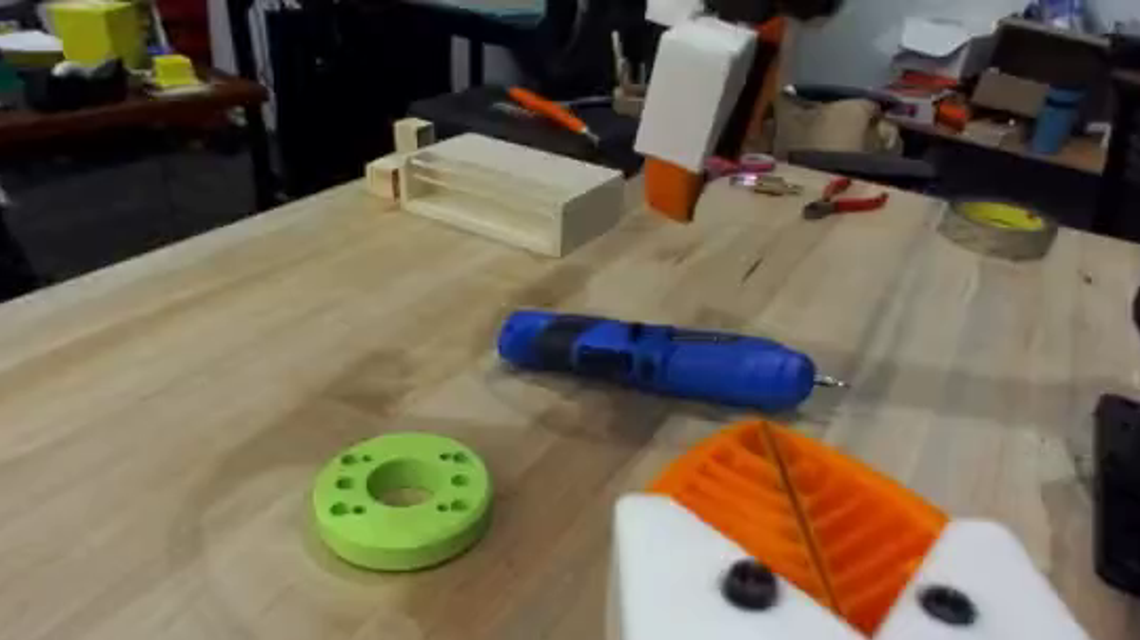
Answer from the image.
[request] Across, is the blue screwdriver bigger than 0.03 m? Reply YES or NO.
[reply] YES
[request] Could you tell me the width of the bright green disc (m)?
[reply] approximately 0.085 m
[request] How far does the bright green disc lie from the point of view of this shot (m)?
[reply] approximately 0.409 m
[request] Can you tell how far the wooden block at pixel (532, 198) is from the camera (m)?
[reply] approximately 0.670 m
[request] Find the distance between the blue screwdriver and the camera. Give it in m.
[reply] approximately 0.478 m
